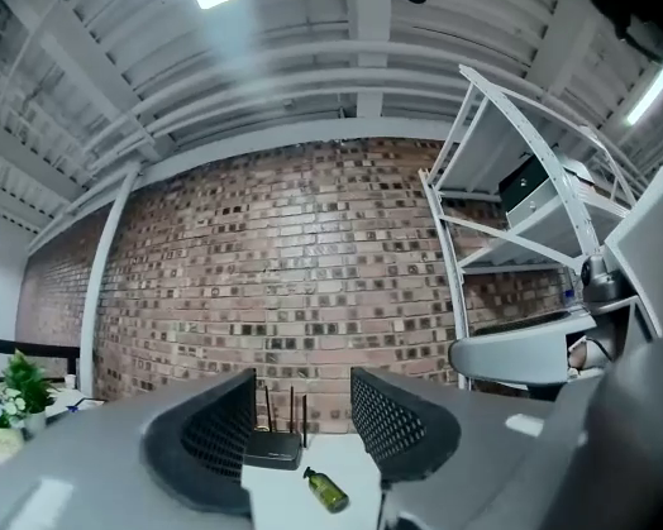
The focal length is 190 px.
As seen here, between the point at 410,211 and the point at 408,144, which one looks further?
the point at 408,144

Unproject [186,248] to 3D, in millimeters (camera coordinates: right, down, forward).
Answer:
(-827, -108, 917)

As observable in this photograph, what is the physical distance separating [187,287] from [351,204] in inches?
38.22

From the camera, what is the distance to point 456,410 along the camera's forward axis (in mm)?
43

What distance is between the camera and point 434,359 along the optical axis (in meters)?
0.722

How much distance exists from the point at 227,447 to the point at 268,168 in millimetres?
1285

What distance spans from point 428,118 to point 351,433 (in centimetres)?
209.6

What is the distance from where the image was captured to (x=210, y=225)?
0.963 metres

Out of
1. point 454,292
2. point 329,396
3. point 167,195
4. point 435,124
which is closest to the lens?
point 329,396

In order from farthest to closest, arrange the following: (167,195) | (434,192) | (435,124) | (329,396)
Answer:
1. (435,124)
2. (167,195)
3. (434,192)
4. (329,396)

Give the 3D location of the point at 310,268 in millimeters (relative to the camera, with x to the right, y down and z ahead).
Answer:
(-94, 17, 865)

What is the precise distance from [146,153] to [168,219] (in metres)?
0.915

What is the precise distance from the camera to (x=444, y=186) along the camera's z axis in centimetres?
92.7

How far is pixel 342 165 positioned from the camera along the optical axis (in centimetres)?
107.8

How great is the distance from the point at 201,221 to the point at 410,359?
1.305 metres

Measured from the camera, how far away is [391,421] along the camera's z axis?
0.062 metres

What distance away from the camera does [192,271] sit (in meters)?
0.869

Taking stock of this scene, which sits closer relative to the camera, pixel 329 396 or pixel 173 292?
pixel 329 396

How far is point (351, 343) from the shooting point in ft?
2.469

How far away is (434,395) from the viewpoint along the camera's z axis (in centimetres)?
5.5

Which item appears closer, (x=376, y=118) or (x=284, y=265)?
(x=284, y=265)

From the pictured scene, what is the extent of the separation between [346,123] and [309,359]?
1494 millimetres

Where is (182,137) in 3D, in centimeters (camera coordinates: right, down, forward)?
(-144.8, -134.5, 140.5)
